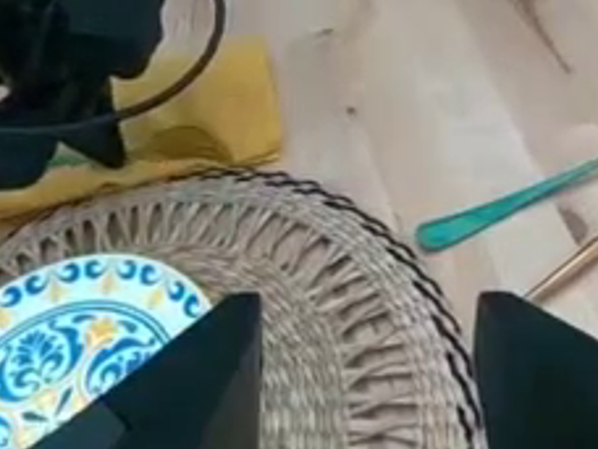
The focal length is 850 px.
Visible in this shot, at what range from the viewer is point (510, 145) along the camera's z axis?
0.506 m

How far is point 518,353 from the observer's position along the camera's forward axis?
0.090 metres

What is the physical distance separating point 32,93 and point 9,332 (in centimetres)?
13.7

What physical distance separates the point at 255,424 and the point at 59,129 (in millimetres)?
394

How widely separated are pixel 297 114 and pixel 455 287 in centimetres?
18.5

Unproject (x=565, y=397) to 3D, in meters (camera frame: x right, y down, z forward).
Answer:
(0.025, 0.016, 0.080)

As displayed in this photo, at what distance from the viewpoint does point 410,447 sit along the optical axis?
397 millimetres

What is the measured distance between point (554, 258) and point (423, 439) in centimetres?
12.1

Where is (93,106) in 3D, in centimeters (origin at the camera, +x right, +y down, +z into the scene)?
(-12.1, -7.0, 49.8)

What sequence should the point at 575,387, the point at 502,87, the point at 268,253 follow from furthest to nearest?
the point at 502,87
the point at 268,253
the point at 575,387

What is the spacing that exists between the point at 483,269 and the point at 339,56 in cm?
22.0

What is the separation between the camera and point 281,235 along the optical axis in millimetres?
502

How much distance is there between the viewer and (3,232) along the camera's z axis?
57.8cm

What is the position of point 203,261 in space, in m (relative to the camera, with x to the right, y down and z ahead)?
(-0.056, 0.021, 0.505)

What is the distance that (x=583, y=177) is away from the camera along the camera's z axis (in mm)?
475

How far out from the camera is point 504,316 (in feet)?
0.320

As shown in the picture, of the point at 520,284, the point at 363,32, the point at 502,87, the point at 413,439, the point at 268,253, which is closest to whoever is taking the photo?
the point at 413,439

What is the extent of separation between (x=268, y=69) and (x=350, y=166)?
4.71 inches

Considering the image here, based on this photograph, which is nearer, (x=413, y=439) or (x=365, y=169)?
(x=413, y=439)

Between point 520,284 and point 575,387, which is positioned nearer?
point 575,387

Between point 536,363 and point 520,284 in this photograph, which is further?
point 520,284

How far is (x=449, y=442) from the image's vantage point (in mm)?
392

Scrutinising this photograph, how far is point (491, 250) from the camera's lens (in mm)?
459
